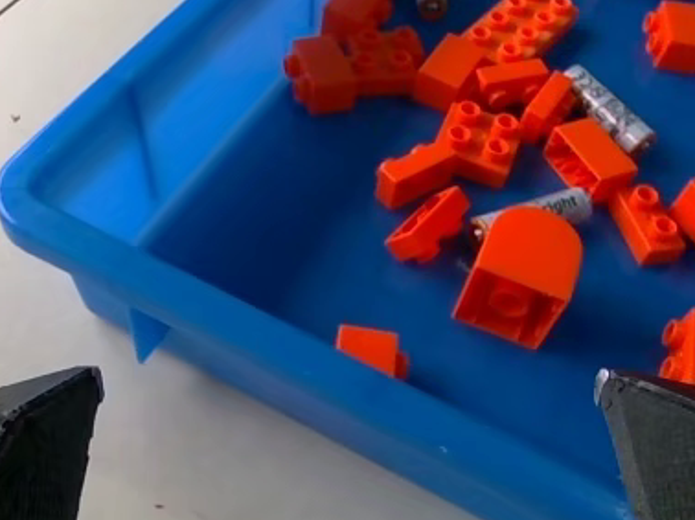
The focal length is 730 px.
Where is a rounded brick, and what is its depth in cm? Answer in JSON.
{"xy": [530, 214], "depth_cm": 22.8}
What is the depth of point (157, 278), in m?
0.183
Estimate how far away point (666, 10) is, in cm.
31.5
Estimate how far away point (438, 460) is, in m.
0.169
